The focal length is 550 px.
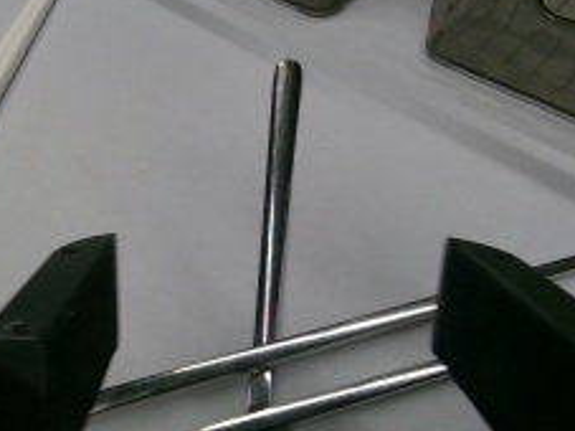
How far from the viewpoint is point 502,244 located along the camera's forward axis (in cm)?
16.2

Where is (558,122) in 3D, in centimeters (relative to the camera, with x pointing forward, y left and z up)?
(19.3, -8.8, 3.0)

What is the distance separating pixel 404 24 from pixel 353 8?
0.073ft

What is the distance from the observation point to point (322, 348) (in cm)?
14.4

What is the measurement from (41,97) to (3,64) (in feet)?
0.091

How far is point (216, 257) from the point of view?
0.162 metres

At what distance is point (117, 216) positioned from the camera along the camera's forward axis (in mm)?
172

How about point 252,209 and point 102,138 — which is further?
point 102,138

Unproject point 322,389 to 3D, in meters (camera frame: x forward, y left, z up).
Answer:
(0.137, -0.008, -0.043)

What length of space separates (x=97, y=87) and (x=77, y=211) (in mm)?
61

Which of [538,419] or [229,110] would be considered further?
[229,110]

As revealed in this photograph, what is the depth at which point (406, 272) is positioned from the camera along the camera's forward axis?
0.514ft

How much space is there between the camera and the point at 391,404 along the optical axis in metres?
0.135

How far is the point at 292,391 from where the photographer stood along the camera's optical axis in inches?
5.40

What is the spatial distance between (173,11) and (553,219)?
0.169m

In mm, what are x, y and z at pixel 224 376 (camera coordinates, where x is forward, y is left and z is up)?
(140, 17, -41)

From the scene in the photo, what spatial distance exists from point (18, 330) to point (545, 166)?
165mm

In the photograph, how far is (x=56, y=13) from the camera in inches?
9.53

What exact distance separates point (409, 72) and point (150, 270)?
11.8 centimetres

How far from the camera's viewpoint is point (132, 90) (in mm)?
207

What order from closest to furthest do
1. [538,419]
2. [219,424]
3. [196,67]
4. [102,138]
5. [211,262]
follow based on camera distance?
[538,419], [219,424], [211,262], [102,138], [196,67]

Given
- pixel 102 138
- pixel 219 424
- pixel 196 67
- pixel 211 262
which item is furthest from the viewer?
pixel 196 67

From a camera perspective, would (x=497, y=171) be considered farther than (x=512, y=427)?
Yes
